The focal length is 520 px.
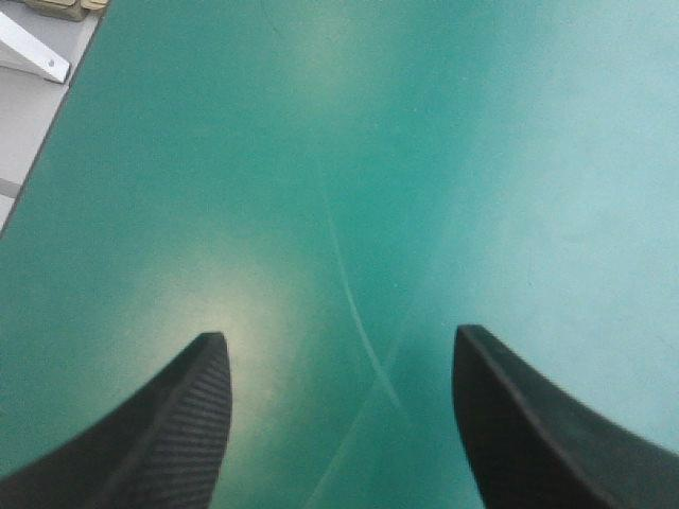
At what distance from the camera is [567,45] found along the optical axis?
22.1cm

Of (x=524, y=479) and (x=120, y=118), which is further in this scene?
(x=120, y=118)

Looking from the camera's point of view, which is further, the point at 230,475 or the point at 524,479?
the point at 230,475

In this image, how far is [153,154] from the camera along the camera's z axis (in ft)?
0.808

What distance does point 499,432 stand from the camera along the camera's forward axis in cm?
9.0

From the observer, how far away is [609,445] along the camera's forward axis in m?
0.071

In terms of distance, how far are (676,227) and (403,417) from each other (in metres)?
0.123

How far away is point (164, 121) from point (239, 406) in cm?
13.5

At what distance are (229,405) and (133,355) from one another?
12.3 cm

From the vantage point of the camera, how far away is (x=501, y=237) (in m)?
0.207

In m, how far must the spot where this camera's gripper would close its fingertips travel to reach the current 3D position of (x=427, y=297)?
0.093

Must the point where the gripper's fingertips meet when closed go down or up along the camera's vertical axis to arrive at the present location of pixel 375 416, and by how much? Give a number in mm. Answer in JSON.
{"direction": "down", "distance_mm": 40}

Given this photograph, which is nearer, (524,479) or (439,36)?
(524,479)

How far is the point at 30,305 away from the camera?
23.9 centimetres

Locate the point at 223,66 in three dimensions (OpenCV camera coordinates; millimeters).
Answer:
(-53, -77, 251)

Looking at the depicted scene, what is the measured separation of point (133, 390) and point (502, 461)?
0.174 meters

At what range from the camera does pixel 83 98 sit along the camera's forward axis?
261 millimetres

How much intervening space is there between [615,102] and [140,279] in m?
0.211

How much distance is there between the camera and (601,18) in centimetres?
22.1

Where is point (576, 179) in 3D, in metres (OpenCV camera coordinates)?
(0.094, -0.019, 0.207)

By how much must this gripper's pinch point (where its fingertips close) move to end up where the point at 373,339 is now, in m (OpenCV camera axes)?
(0.014, 0.012, 0.086)

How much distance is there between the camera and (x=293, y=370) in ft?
0.688

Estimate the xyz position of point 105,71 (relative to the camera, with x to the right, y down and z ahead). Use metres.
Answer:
(-0.114, -0.078, 0.262)

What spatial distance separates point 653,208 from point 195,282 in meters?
0.184

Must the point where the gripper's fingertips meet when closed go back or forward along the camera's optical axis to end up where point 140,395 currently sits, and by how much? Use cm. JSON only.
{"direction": "back", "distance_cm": 3.0}
